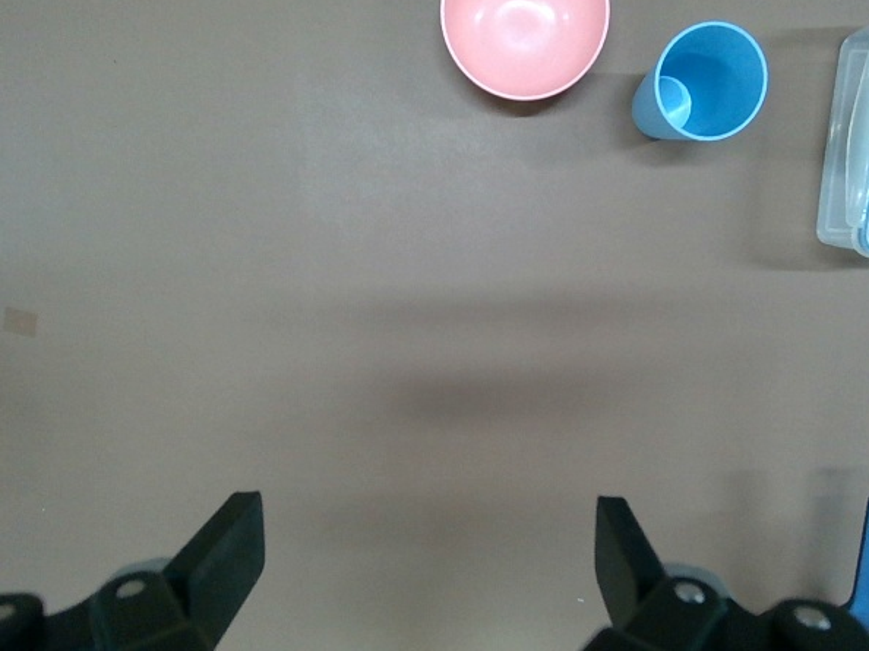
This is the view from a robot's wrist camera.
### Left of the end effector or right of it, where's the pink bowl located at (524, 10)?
right

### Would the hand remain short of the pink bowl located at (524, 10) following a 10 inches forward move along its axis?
yes

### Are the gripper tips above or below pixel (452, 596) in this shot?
above

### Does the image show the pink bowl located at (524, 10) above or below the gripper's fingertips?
above

